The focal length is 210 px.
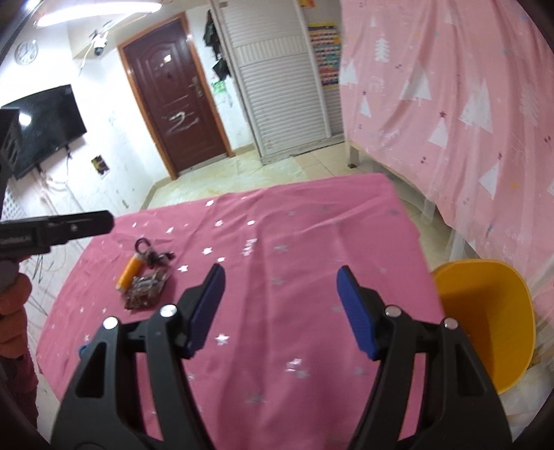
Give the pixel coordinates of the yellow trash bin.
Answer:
(492, 322)

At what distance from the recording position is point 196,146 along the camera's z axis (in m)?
2.485

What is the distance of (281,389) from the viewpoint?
0.351 ft

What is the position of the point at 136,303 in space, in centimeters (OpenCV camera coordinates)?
(-15.7, 9.2, 17.9)

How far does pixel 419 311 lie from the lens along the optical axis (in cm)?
12.3

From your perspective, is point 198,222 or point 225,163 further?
point 225,163

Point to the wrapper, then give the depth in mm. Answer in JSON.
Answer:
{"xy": [145, 289], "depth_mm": 182}

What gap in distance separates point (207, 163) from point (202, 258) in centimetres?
268.2

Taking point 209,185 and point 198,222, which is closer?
point 198,222

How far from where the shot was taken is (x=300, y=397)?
10.0cm

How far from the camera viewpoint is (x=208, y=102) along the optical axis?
2186mm

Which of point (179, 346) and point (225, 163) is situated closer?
point (179, 346)

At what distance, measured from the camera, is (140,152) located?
2253 mm

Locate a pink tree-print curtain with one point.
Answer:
(450, 104)

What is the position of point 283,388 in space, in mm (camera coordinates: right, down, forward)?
(2, 112, 108)

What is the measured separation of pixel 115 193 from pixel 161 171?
3.107 ft

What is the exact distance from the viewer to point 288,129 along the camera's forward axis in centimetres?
200.7

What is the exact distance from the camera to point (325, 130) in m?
2.091

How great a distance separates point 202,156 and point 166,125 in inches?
25.43

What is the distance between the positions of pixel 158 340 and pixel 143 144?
115.64 inches
